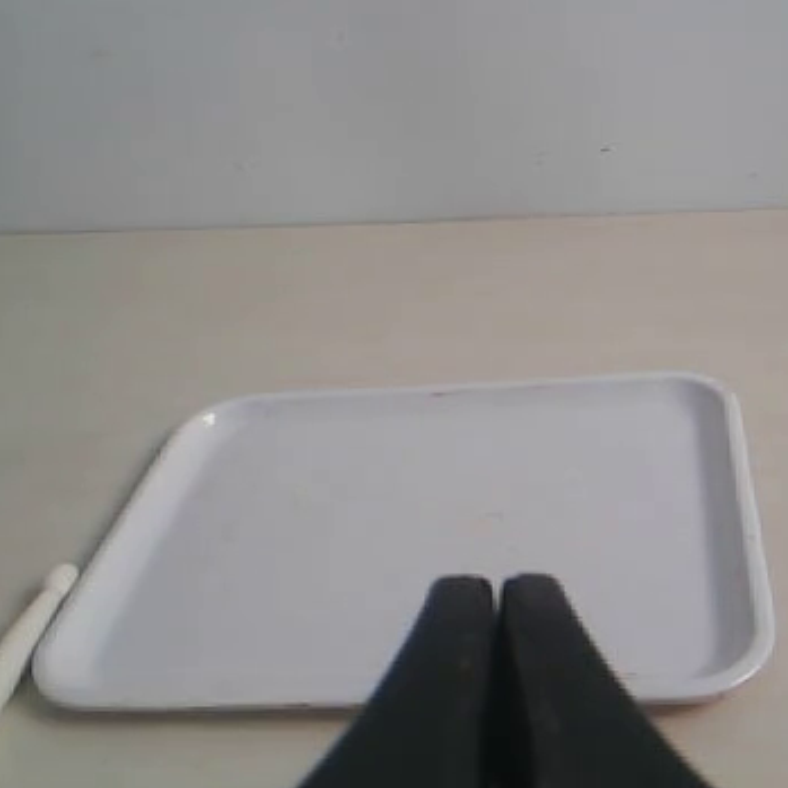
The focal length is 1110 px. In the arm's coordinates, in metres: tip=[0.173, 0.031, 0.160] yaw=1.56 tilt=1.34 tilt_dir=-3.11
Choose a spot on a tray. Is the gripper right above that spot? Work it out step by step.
Tray: pixel (258, 579)
Where the gripper would land: below the picture
Error right in the picture ≈ -0.121 m
Error up in the picture ≈ 0.231 m
Picture right, in the arm's axes = (cos(yaw), sin(yaw)) = (cos(1.56), sin(1.56)) = (0.011, 1.000)
Picture up, in the arm's axes = (-sin(yaw), cos(yaw)) = (-1.000, 0.011)
Move = error right × picture right + error up × picture up = -0.121 × (0.011, 1.000) + 0.231 × (-1.000, 0.011) = (-0.232, -0.118) m
Goal = tip + move = (0.173, 0.031) + (-0.232, -0.118) = (-0.059, -0.087) m
Distance to move = √((-0.232)² + (-0.118)²) = 0.260 m
Lined up (within 0.02 m)? 0.260 ≥ 0.02, so no
